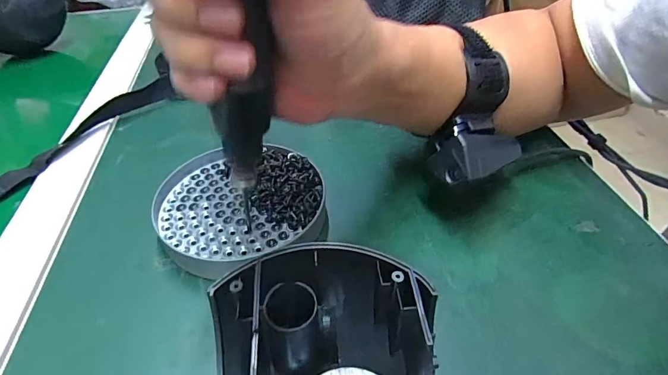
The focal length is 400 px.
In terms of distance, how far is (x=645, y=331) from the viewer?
0.212m

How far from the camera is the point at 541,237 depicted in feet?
0.875

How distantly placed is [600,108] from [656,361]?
19.2 centimetres

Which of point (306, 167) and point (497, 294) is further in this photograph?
point (306, 167)

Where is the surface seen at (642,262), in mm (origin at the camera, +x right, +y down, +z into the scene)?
(193, 47, 250)

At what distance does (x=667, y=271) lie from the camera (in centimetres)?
24.5

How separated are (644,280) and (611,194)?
3.06 inches

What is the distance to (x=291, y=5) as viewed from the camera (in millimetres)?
147

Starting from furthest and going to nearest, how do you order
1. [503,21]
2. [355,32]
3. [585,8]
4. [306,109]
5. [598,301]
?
[503,21] > [585,8] > [598,301] > [306,109] > [355,32]

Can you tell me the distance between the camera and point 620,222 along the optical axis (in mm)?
276

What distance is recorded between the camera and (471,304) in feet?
0.752

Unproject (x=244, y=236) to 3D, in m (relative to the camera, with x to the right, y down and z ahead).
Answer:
(-0.057, 0.032, 0.257)

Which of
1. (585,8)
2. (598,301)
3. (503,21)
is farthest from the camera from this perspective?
(503,21)

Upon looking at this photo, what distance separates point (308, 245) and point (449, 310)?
0.337 ft

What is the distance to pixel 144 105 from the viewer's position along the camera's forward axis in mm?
387

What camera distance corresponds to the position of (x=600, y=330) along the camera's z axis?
0.214m

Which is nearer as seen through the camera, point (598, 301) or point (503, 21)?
point (598, 301)

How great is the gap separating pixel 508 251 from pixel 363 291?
0.389 ft

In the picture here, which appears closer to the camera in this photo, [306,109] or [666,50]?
[306,109]

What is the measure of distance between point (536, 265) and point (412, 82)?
138mm

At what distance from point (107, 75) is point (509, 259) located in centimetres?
46.8

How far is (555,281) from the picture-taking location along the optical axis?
24.0 centimetres

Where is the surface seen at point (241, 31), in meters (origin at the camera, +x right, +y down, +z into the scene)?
(-0.036, -0.060, 0.154)
